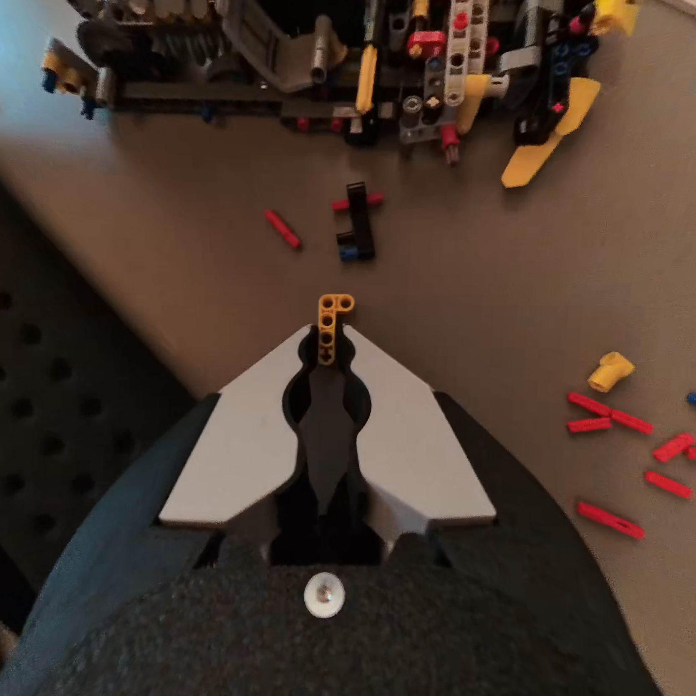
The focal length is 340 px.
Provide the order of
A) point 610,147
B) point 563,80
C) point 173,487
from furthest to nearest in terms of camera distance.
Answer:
point 610,147 > point 563,80 > point 173,487

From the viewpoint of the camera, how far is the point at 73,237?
0.552 feet

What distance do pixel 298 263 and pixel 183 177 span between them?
0.248 feet

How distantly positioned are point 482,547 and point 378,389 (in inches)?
1.85

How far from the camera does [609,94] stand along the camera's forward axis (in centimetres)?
16.5

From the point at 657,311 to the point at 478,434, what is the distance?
4.89 inches

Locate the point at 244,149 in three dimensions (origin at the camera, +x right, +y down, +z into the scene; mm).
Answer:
(-53, -98, 170)

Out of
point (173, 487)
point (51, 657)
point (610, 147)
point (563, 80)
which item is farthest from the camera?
point (610, 147)

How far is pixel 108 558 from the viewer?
2.12 inches

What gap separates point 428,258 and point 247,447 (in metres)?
0.120

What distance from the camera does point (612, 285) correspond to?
0.153 meters

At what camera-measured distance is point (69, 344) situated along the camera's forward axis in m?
0.141

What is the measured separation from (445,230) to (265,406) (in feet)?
0.391

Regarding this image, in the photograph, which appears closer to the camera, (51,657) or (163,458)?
(51,657)

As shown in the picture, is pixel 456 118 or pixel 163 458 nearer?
pixel 163 458

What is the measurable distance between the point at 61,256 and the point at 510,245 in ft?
0.708

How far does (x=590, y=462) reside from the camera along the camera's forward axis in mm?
142

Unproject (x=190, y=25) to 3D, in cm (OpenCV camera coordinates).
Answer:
(-6.9, -13.9, 14.9)

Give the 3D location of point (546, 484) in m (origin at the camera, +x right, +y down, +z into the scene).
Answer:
(0.082, 0.058, 0.142)

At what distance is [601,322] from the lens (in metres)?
0.151

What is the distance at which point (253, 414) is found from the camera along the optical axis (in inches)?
3.38

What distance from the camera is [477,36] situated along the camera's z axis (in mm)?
150
